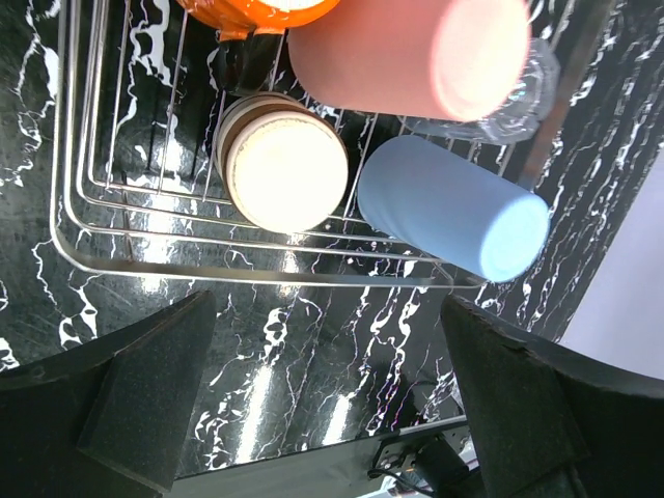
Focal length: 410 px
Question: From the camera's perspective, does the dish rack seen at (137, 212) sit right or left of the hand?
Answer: Left.

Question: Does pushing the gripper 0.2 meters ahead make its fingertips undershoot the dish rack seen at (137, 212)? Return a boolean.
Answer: False

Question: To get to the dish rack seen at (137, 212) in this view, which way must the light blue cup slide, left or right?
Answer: Left.

